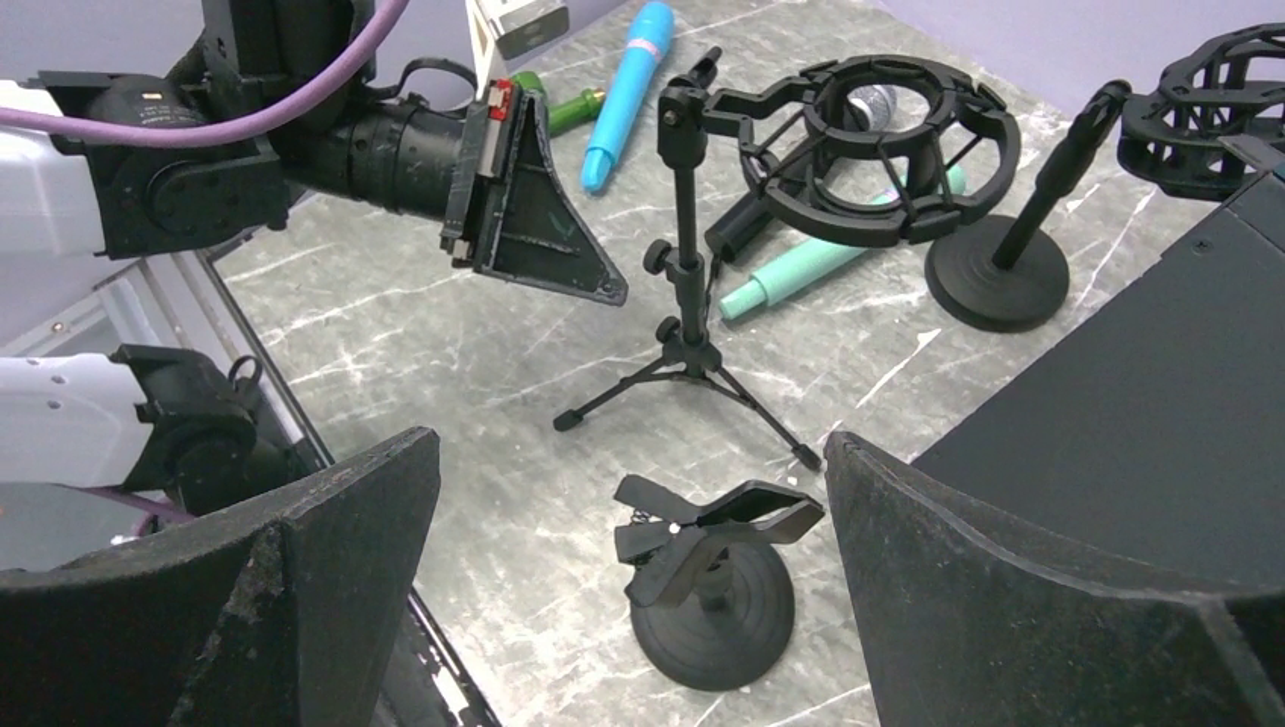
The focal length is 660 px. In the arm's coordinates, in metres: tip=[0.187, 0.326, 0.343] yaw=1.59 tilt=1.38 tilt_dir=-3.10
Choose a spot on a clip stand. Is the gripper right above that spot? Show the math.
Clip stand: at (697, 652)
Where the gripper would land: (670, 552)
Gap right in the image ≈ -0.001 m
Gap up in the image ≈ -0.016 m
Image right, in the arm's axes = (cos(yaw), sin(yaw)) = (cos(1.59), sin(1.59)) = (-0.019, 1.000)
Image up, in the arm's axes = (-sin(yaw), cos(yaw)) = (-1.000, -0.019)
Move = gap right × image right + gap up × image up = -0.001 × (-0.019, 1.000) + (-0.016) × (-1.000, -0.019) = (0.016, -0.001) m
New position = tip + move = (0.187, 0.326) + (0.016, -0.001) = (0.203, 0.325) m
Distance to move = √(0.016² + (-0.001)²) = 0.016 m
Lined up (within 0.02 m)? 0.016 < 0.02, so yes
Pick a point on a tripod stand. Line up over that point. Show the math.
Tripod stand: at (688, 352)
Where the gripper would land: (670, 552)
Gap right in the image ≈ -0.001 m
Gap up in the image ≈ 0.175 m
Image right, in the arm's axes = (cos(yaw), sin(yaw)) = (cos(1.59), sin(1.59)) = (-0.019, 1.000)
Image up, in the arm's axes = (-sin(yaw), cos(yaw)) = (-1.000, -0.019)
Move = gap right × image right + gap up × image up = -0.001 × (-0.019, 1.000) + 0.175 × (-1.000, -0.019) = (-0.175, -0.004) m
New position = tip + move = (0.187, 0.326) + (-0.175, -0.004) = (0.012, 0.322) m
Distance to move = √((-0.175)² + (-0.004)²) = 0.175 m
Lined up before moving (within 0.02 m)? 0.175 ≥ 0.02, so no
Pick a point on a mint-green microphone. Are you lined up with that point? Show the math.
Mint-green microphone: at (819, 256)
Where the gripper would land: (670, 552)
Gap right in the image ≈ 0.104 m
Gap up in the image ≈ 0.275 m
Image right, in the arm's axes = (cos(yaw), sin(yaw)) = (cos(1.59), sin(1.59)) = (-0.019, 1.000)
Image up, in the arm's axes = (-sin(yaw), cos(yaw)) = (-1.000, -0.019)
Move = gap right × image right + gap up × image up = 0.104 × (-0.019, 1.000) + 0.275 × (-1.000, -0.019) = (-0.277, 0.099) m
New position = tip + move = (0.187, 0.326) + (-0.277, 0.099) = (-0.090, 0.425) m
Distance to move = √((-0.277)² + 0.099²) = 0.294 m
Lined up (within 0.02 m)? 0.294 ≥ 0.02, so no
